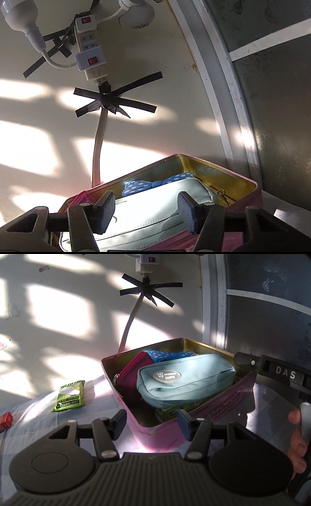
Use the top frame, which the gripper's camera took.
depth of the surface at (135, 129) ... 19.6 in.
camera range to the power strip near (89, 56) ... 16.0 in.
which farther the surface at (204, 42) vs the dark patterned panel near (309, 118) ... The surface at (204, 42).
